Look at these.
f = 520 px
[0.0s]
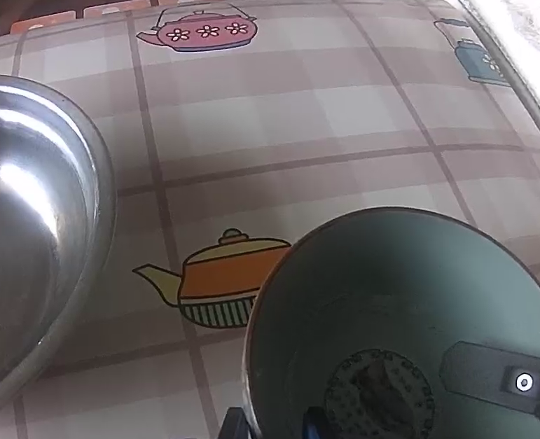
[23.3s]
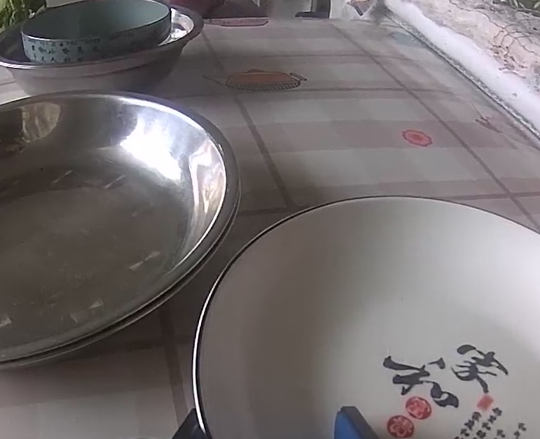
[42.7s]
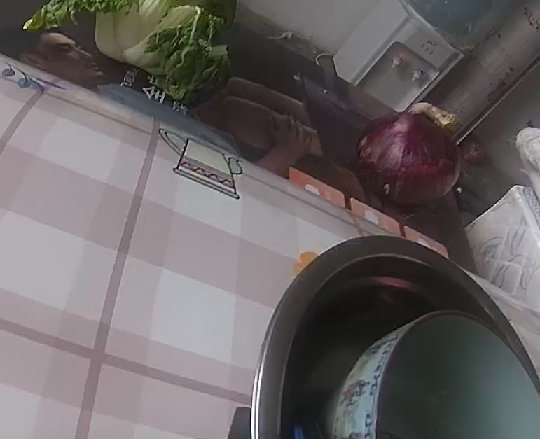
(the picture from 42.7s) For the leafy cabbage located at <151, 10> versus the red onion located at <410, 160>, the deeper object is the red onion.
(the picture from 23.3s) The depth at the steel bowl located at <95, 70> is 32.0 cm.
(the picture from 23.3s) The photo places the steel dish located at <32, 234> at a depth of 24.0 cm.
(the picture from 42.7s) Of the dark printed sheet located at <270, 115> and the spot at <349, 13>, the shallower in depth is the dark printed sheet located at <270, 115>.
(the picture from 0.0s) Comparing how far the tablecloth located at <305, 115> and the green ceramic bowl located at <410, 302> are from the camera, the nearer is the green ceramic bowl.
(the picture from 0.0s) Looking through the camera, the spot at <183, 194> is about 23.8 cm away.
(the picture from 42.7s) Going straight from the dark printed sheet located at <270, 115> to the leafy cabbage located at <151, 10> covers 15.9 cm.
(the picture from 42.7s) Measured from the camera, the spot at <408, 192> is 45.7 cm away.
